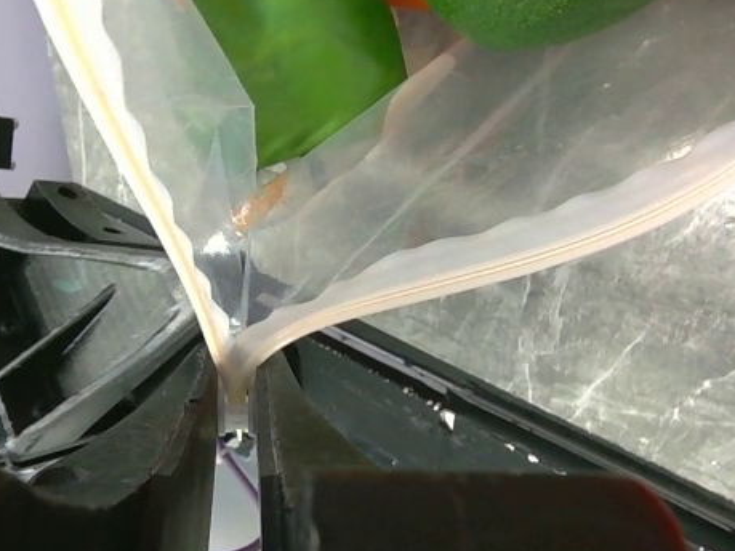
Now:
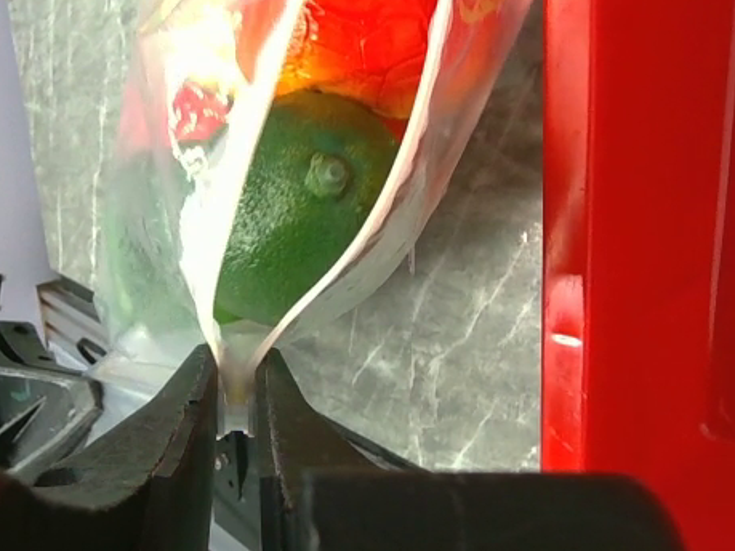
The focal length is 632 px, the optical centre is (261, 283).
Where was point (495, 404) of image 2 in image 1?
[652, 323]
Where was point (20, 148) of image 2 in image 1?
[34, 44]
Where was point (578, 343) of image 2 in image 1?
out of view
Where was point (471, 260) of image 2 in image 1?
[635, 126]
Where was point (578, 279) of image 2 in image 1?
out of view
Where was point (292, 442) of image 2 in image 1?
on the gripper
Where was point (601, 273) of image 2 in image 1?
out of view
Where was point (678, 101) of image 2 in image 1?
out of view
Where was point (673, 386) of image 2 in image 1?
out of view
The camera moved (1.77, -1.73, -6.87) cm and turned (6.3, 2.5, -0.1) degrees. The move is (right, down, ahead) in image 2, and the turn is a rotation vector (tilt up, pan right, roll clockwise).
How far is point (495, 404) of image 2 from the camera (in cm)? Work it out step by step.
In image 1: (652, 323)
Lens distortion: small
Corrected for the turn = (652, 323) rotated by (-6.3, -2.5, 0.1) degrees = (619, 392)
Parallax in x = 619 - 495 = 124 px
Pixels from centre = 619 - 261 = 358 px
Depth = (focal length · move right - pixels from centre · move ahead) / parallax = (632 · 1.77 - 358 · (-6.87)) / 124 = (1118.64 - (-2459.46)) / 124 = 3578.1 / 124 = 28.9 cm
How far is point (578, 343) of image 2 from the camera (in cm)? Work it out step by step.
In image 1: out of view, so can't triangulate
Depth by eye ≈ 16.4 cm
